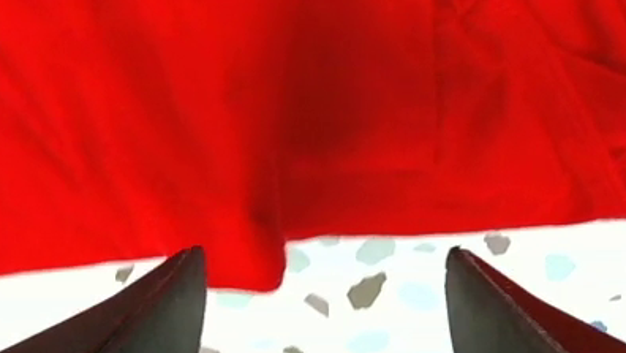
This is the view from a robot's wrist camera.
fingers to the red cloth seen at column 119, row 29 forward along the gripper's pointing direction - 2.6 in
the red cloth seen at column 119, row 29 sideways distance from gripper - Left: 2.3 in
